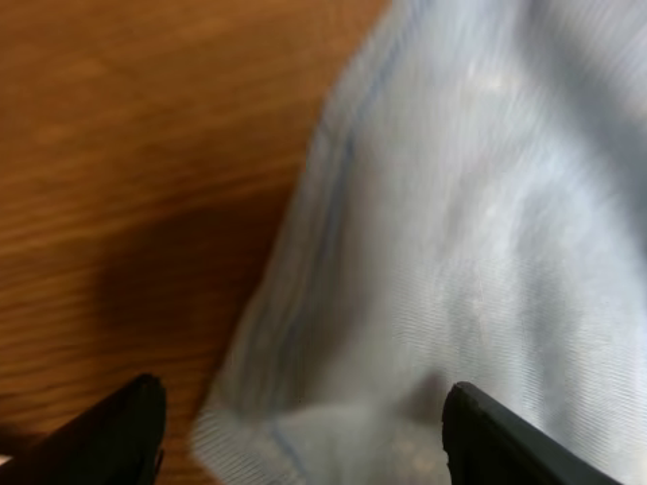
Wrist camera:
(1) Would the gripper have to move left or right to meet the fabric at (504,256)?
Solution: Right.
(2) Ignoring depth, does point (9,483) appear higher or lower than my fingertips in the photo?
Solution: Lower.
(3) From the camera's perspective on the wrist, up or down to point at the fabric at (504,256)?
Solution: Up.
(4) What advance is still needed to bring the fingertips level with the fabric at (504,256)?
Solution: 2.7 cm.
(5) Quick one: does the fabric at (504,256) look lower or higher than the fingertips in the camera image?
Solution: Higher.
